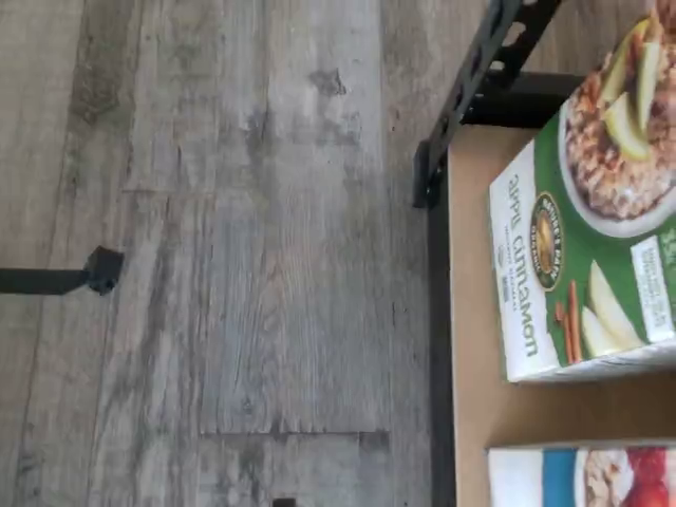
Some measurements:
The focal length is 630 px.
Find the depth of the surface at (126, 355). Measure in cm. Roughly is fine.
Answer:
45 cm
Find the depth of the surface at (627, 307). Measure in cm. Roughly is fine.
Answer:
25 cm
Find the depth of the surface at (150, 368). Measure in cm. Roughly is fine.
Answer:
45 cm
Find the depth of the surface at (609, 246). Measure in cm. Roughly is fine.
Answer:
26 cm
